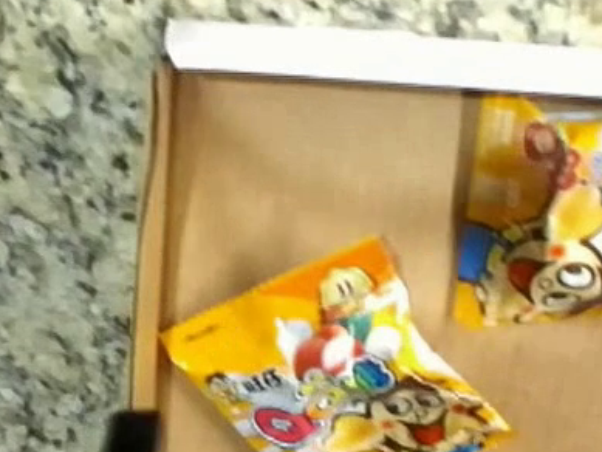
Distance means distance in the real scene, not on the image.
(1) How long would a straight line from point (x=138, y=8) to point (x=212, y=211) be? No need to be exact.
Solution: Roughly 72 mm
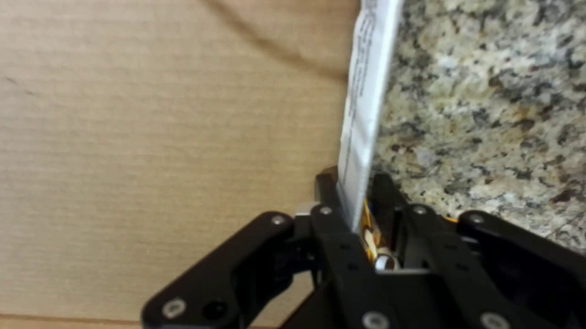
(2) How long would a straight line from point (x=122, y=51) to point (x=546, y=229) be? No need to be exact.
Solution: Roughly 233 mm
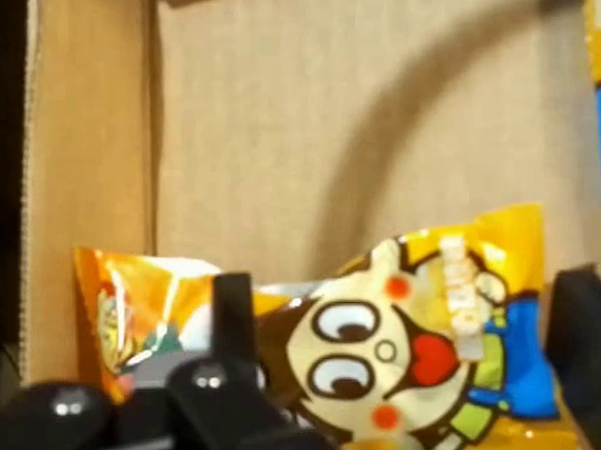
(3) How long would a straight line from point (x=310, y=30) to point (x=379, y=369) be? No need to be exact.
Solution: Roughly 83 mm
